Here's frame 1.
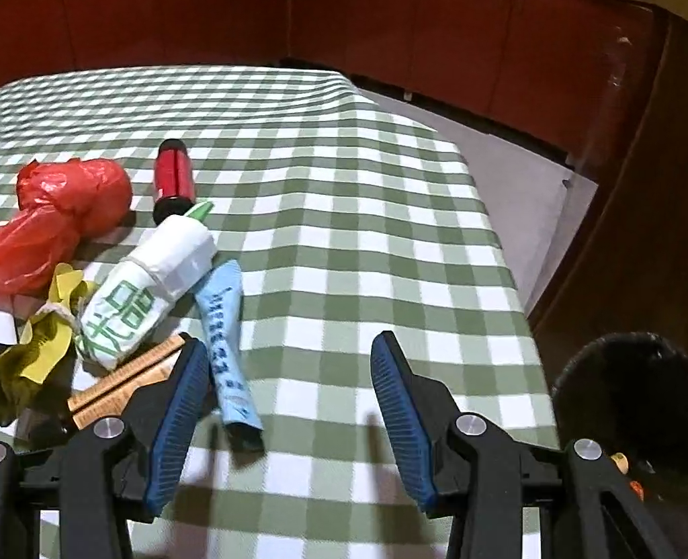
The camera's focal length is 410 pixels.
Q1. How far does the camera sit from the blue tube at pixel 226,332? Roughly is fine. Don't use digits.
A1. fourteen centimetres

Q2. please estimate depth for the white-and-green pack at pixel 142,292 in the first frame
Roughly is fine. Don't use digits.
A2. fifteen centimetres

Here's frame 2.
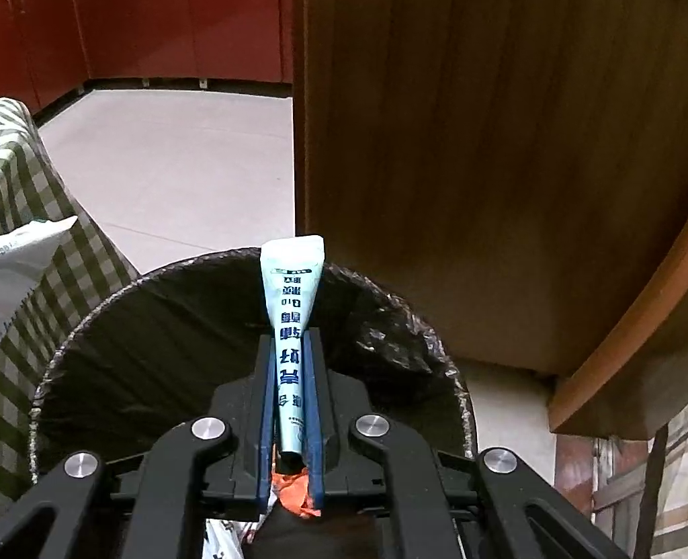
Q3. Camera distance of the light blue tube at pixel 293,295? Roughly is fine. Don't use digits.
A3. thirteen centimetres

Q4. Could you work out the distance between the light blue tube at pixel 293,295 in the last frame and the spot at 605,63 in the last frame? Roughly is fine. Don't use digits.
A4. forty-two centimetres

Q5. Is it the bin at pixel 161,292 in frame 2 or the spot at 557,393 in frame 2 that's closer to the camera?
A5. the bin at pixel 161,292 in frame 2

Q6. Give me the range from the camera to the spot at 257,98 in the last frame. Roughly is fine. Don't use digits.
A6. one hundred sixty centimetres

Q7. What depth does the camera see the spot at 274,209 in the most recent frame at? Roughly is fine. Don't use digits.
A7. one hundred thirteen centimetres

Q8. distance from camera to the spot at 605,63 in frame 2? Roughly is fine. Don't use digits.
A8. thirty-two centimetres

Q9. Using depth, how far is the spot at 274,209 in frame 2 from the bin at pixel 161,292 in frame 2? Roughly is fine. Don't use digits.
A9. ninety-three centimetres

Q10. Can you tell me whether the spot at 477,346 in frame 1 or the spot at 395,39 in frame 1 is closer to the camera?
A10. the spot at 477,346 in frame 1

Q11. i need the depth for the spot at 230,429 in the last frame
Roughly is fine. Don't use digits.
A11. eight centimetres

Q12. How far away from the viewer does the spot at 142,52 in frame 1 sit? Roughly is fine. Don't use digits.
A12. one hundred nineteen centimetres

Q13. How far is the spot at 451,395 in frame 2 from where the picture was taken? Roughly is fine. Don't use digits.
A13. twenty centimetres

